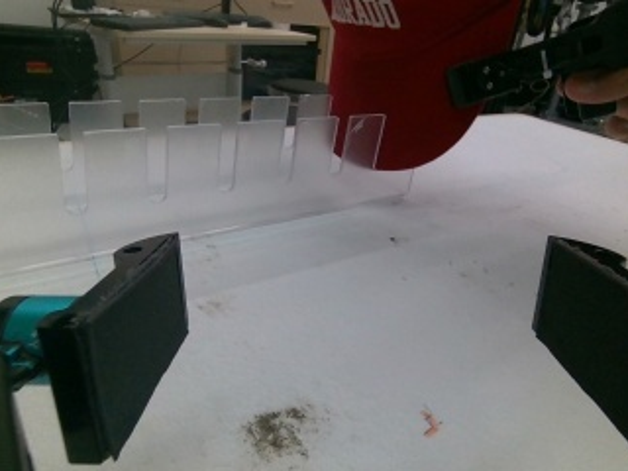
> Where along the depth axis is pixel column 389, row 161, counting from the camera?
30.7 cm
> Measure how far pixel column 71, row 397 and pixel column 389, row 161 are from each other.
27.2 cm
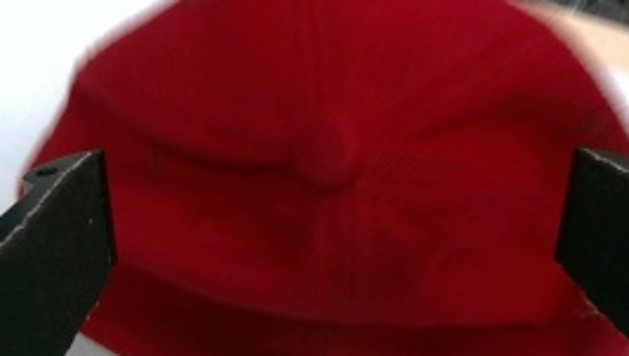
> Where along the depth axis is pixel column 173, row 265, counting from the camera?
13.1 cm
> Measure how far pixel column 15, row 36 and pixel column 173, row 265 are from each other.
20.5 cm
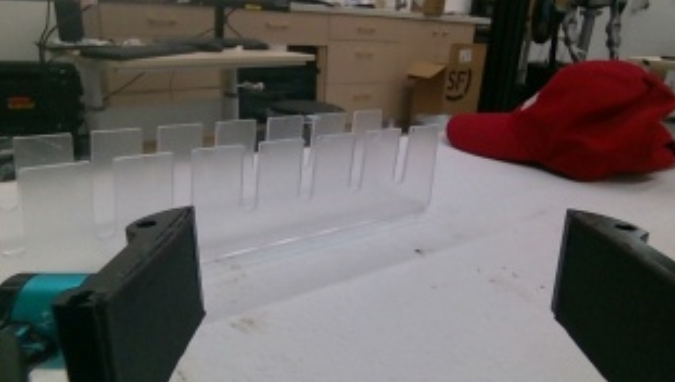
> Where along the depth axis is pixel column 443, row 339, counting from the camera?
21.7 cm
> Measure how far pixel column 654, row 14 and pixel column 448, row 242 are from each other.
439.4 cm
